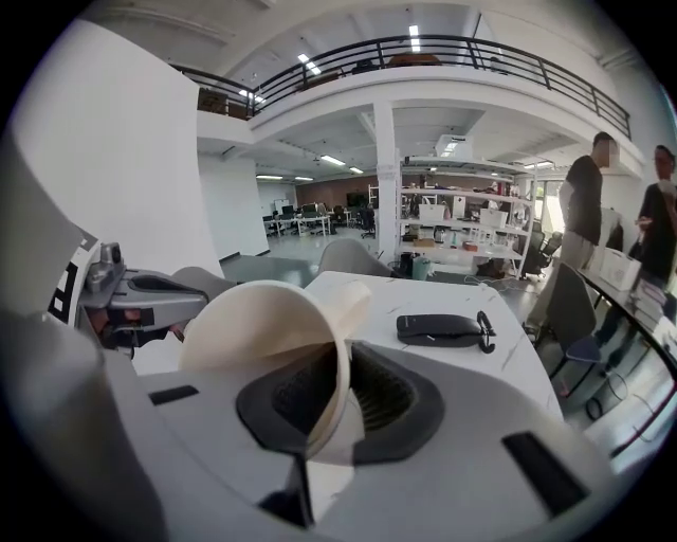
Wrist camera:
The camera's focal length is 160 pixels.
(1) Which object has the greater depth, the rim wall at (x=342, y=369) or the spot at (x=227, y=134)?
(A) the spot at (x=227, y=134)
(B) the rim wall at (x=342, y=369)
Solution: A
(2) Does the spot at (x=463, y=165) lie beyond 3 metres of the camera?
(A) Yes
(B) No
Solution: B
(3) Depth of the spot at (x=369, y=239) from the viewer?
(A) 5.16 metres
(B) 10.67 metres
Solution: A
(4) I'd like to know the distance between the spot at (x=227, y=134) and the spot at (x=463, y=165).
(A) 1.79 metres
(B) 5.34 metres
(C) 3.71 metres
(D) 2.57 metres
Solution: C
